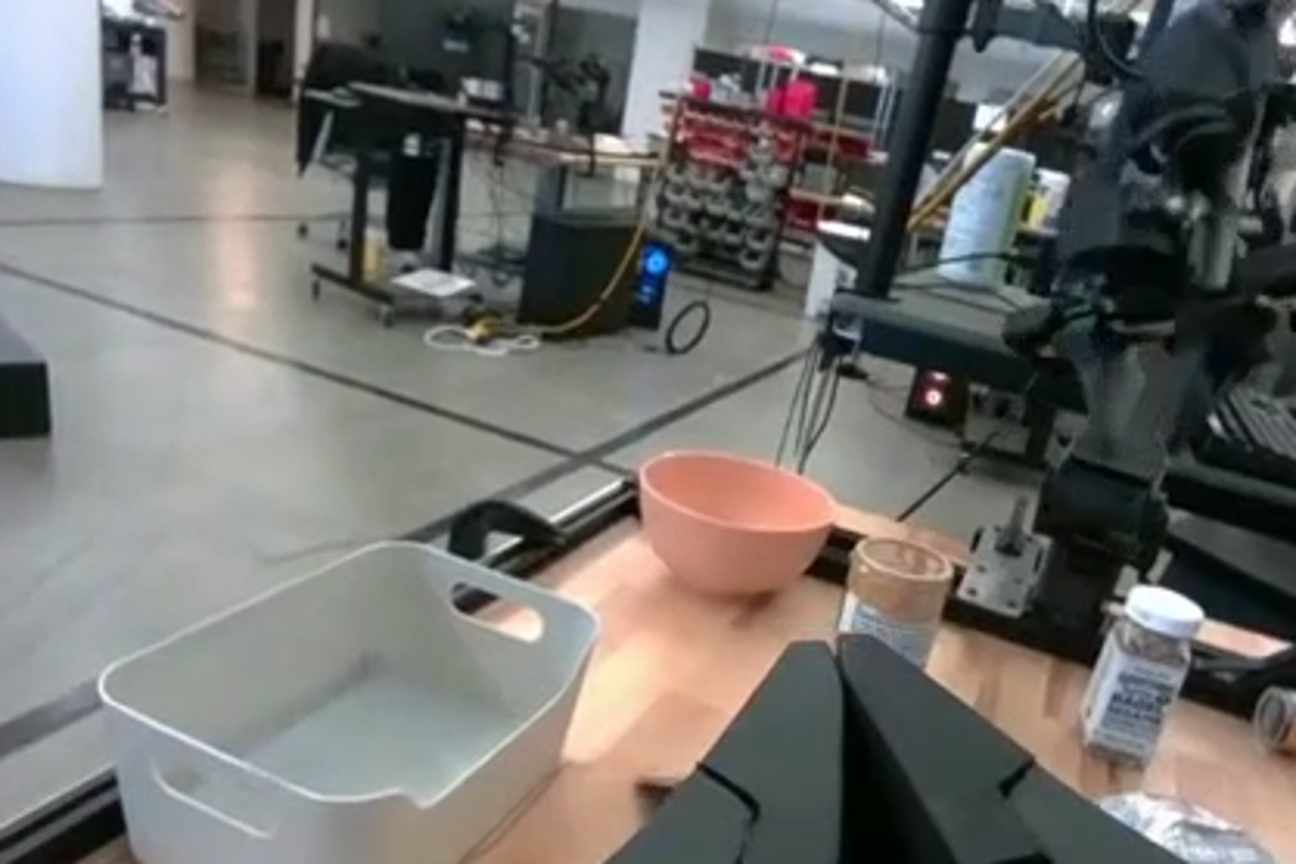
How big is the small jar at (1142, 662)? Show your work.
Physical size ~ 11.7 cm
Edge pixels: (1103, 760), (1173, 590)
Size in the image = sqrt((1173 - 1103)**2 + (760 - 590)**2) = 184 px
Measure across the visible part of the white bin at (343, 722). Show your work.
Physical size ~ 19.1 cm
Edge pixels: (110, 717), (567, 717)
Size in the image = 567 - 110 = 457 px
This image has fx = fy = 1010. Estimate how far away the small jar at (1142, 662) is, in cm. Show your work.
Distance from the camera = focal length * physical size / size in the image = 1010 * 11.7 / 184 = 64.2 cm
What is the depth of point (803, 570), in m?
0.751
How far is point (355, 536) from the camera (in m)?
2.631
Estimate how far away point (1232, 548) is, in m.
1.820
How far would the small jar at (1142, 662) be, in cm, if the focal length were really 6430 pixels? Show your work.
Distance from the camera = focal length * physical size / size in the image = 6430 * 11.7 / 184 = 408.9 cm
